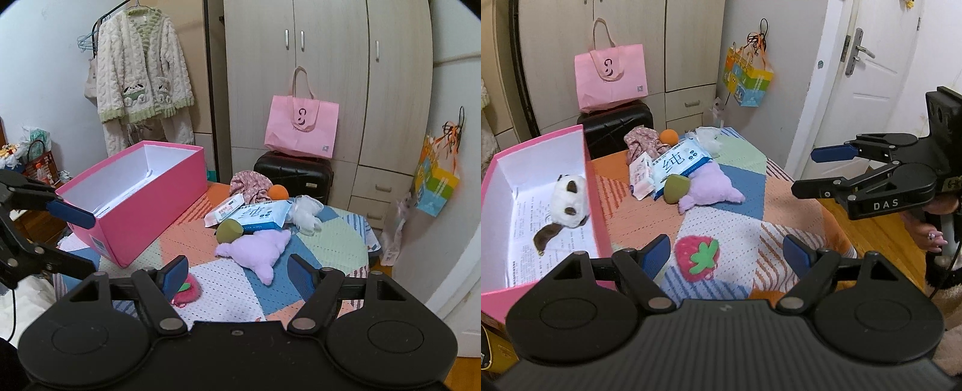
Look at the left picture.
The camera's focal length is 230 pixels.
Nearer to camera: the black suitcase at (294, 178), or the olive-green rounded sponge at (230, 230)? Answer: the olive-green rounded sponge
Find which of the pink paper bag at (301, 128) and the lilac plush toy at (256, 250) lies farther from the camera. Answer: My answer is the pink paper bag.
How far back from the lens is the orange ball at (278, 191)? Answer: Roughly 44.9 centimetres.
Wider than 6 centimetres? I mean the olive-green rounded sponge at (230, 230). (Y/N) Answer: N.
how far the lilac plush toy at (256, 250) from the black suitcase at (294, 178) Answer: The distance is about 69.2 centimetres.
